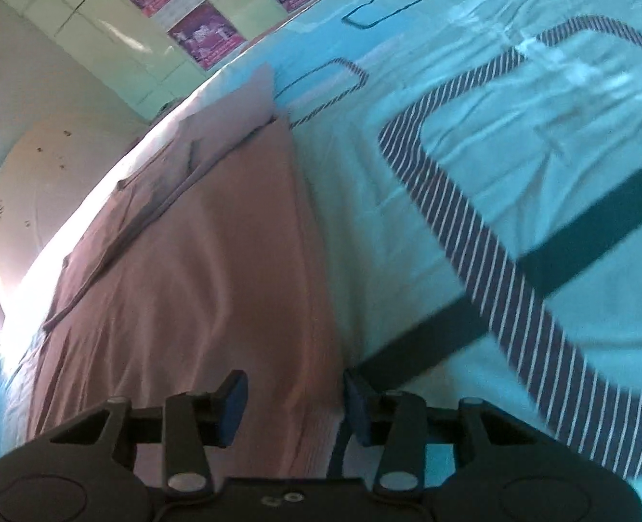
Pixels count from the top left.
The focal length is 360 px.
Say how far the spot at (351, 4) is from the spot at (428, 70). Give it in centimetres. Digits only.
34.3
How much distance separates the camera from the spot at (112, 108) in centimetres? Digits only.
210.2
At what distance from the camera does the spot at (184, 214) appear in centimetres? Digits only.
35.9
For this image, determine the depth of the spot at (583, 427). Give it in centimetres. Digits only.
8.9
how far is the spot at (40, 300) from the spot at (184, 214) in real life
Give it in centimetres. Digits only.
60.4
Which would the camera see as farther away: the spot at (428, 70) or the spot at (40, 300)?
spot at (40, 300)
